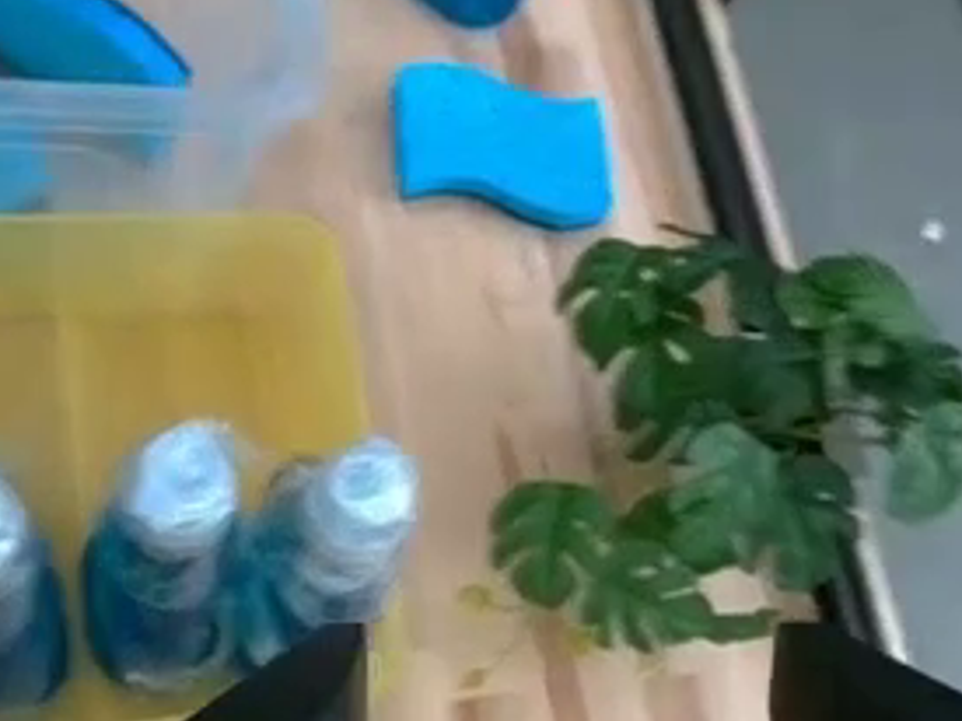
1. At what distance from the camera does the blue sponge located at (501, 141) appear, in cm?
53.7
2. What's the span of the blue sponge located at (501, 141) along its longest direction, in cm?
10.7
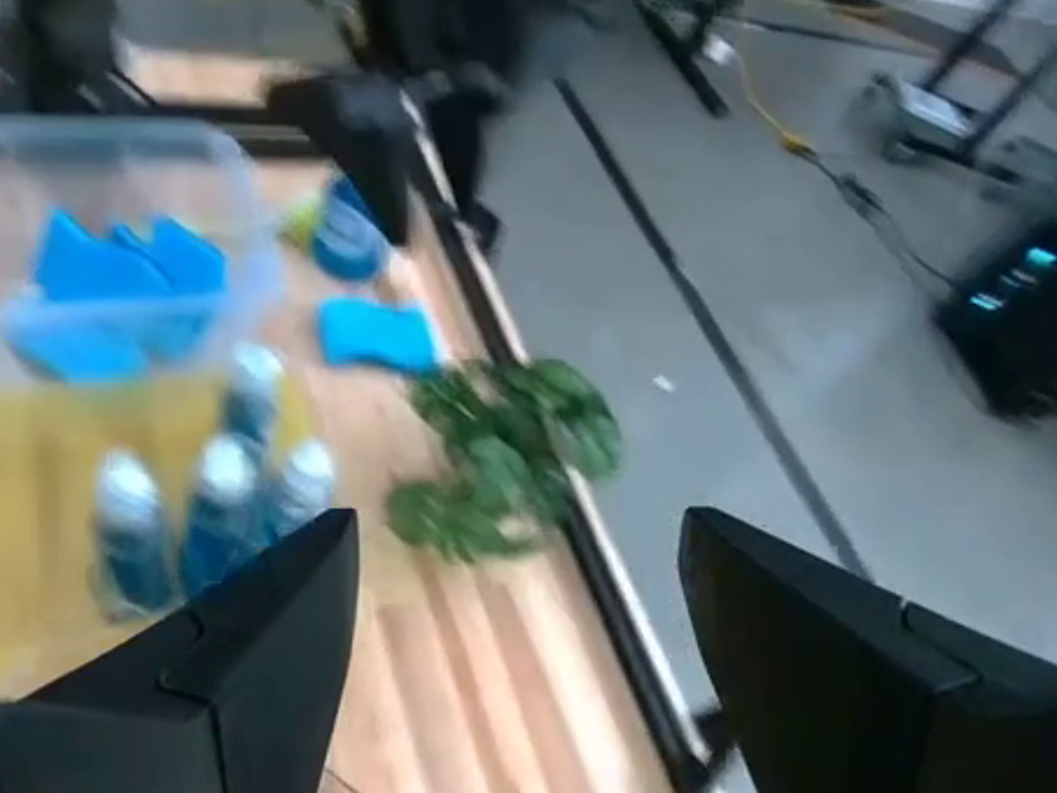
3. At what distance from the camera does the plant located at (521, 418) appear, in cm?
59.3
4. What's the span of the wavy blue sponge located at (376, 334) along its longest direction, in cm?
10.4
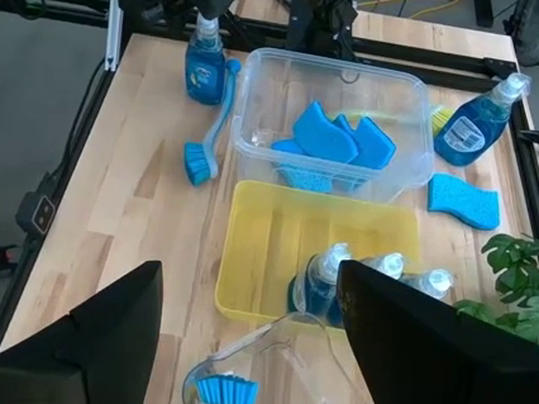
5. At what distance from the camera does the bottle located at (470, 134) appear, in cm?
63.3
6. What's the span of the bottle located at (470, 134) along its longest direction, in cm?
16.4
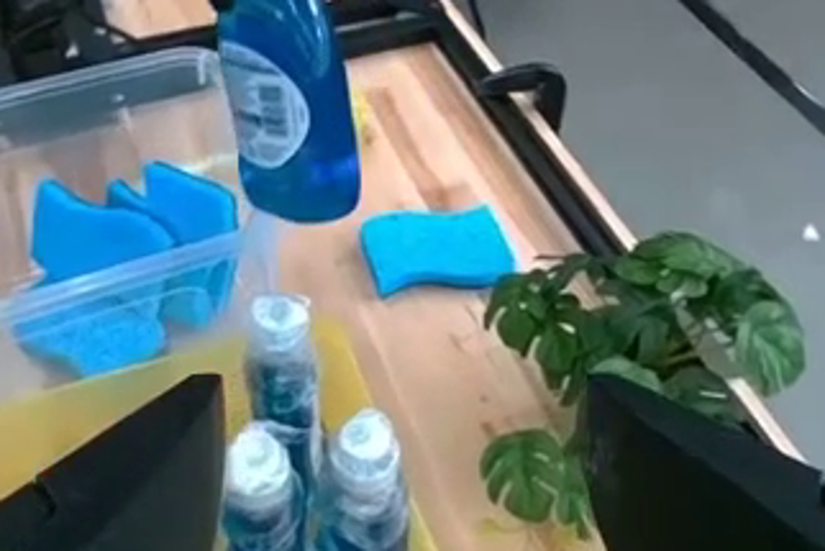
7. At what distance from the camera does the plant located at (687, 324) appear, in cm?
46.7
